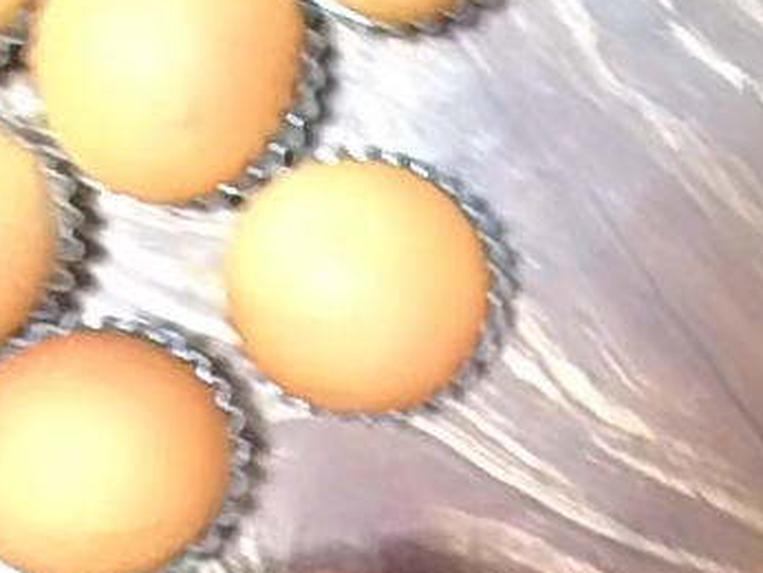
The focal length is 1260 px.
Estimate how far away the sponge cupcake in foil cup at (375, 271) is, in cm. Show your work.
Opposite edges: (222, 286), (494, 286)
Real span ≈ 9.9 cm
Span in the image = 494 - 222 = 272 px
Depth = focal length × real span / span in the image = 1260 × 9.9 / 272 = 45.9 cm
